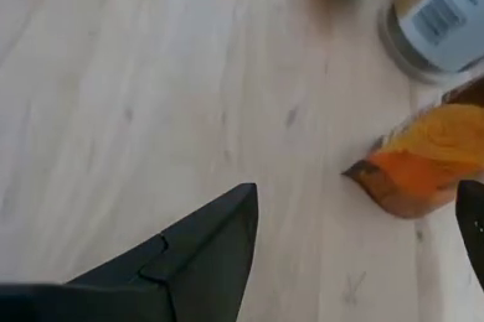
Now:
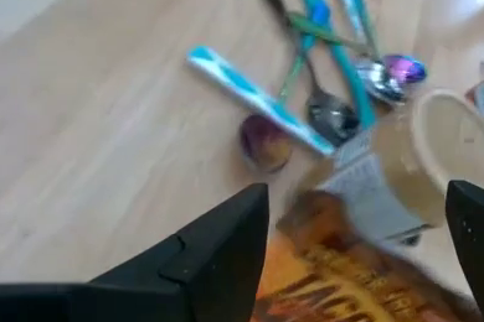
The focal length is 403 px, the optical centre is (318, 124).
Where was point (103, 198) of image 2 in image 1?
[193, 62]
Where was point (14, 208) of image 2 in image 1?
[102, 89]
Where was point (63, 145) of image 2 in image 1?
[123, 9]
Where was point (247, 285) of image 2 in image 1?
on the gripper
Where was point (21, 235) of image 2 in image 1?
[124, 117]
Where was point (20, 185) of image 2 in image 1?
[96, 62]
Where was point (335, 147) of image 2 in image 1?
out of view
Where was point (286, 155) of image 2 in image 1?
out of view
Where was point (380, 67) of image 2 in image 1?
out of view
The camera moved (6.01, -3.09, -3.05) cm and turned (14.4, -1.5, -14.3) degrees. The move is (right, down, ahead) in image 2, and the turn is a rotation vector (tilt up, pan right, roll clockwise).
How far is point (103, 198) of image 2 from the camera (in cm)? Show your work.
Same point in image 1: (193, 62)
Lens distortion: small
Without the rotation = (193, 62) rotated by (-14.4, 1.5, 14.3) degrees = (213, 136)
Shift in x = 213 - 103 = 110 px
Pixels from centre = 213 - 318 = -105 px
Depth = (focal length · move right - pixels from centre · move ahead) / shift = (403 · 6.01 - (-105) · (-3.05)) / 110 = (2422.03 - 320.25) / 110 = 2101.78 / 110 = 19.1 cm
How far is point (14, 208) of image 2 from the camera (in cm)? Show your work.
Same point in image 1: (102, 89)
Lens distortion: small
Without the rotation = (102, 89) rotated by (-14.4, 1.5, 14.3) degrees = (119, 139)
Shift in x = 119 - 14 = 105 px
Pixels from centre = 119 - 318 = -199 px
Depth = (focal length · move right - pixels from centre · move ahead) / shift = (403 · 6.01 - (-199) · (-3.05)) / 105 = (2422.03 - 606.95) / 105 = 1815.08 / 105 = 17.3 cm
